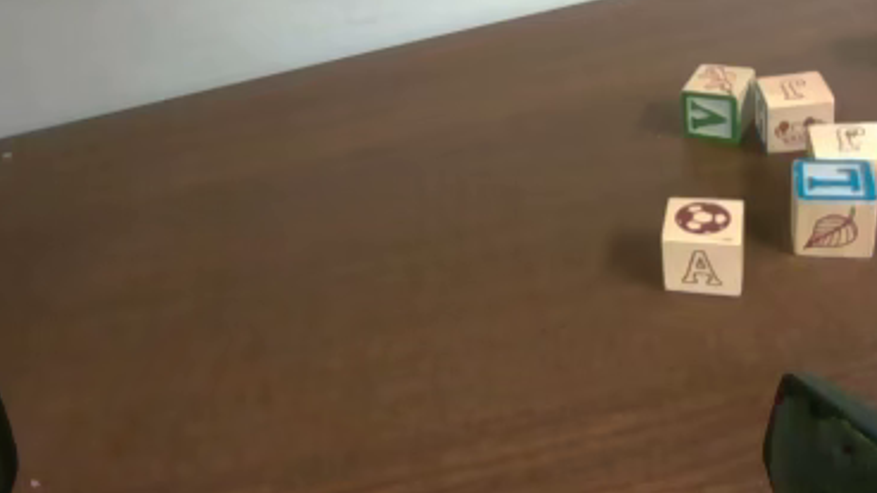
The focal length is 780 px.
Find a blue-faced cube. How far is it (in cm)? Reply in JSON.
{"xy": [835, 194], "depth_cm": 31.5}
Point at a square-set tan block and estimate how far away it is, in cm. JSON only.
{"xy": [704, 220], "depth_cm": 32.1}
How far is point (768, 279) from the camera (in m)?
0.326
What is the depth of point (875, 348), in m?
0.285
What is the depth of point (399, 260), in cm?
39.5
